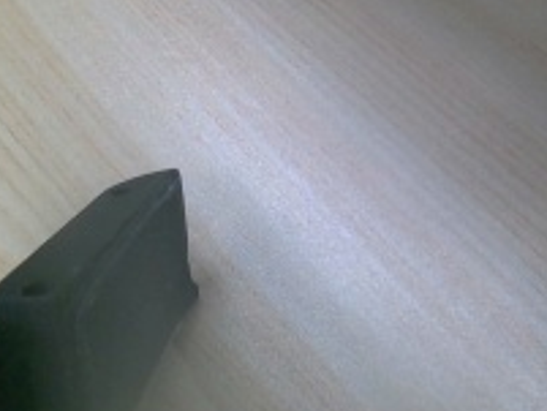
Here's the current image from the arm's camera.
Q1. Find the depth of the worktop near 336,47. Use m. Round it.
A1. It's about 0.13 meters away.

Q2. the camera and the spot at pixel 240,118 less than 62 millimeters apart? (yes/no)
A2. No

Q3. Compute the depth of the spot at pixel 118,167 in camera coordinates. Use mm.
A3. Looks like 121 millimeters.

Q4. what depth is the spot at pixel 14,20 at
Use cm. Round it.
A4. The depth is 14 centimeters.

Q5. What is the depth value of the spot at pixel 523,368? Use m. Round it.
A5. Somewhere near 0.09 meters.

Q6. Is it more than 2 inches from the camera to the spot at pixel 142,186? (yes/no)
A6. Yes

